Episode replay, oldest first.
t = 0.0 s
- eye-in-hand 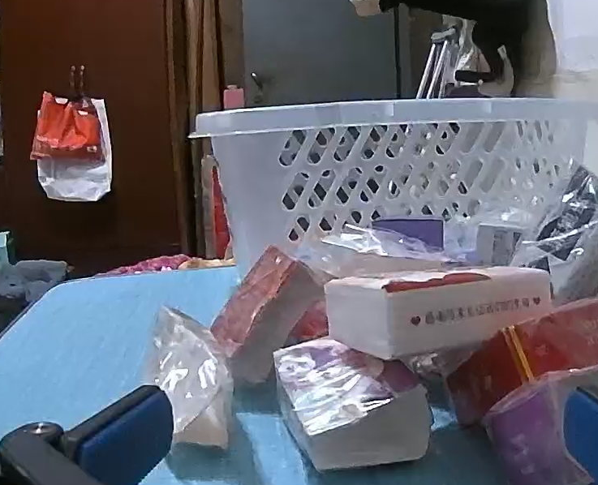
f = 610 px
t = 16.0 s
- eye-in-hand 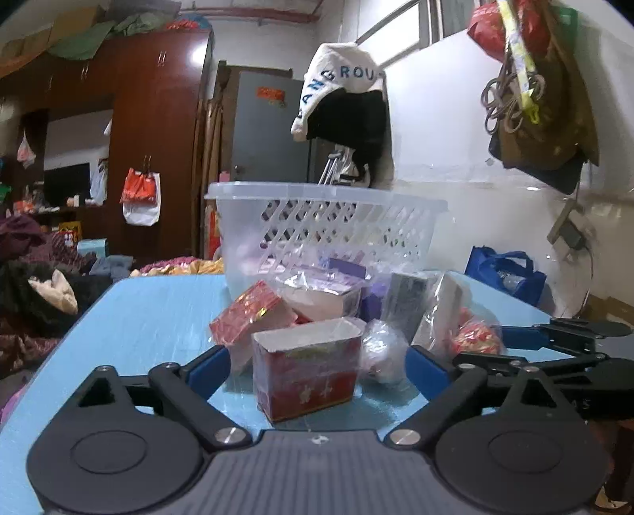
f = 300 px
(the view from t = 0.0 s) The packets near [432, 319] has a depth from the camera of 0.2 m.
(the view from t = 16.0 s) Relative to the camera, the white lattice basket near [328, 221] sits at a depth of 0.3 m.
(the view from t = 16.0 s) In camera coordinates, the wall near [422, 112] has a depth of 1.1 m.
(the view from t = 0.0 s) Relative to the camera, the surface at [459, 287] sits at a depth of 0.2 m.
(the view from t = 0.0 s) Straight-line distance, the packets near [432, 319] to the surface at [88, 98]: 2.6 m.
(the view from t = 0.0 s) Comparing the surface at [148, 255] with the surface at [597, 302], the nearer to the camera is the surface at [597, 302].
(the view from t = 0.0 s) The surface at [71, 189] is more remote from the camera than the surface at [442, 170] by 2.1 m.
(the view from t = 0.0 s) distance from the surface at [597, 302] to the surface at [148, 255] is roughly 2.5 m
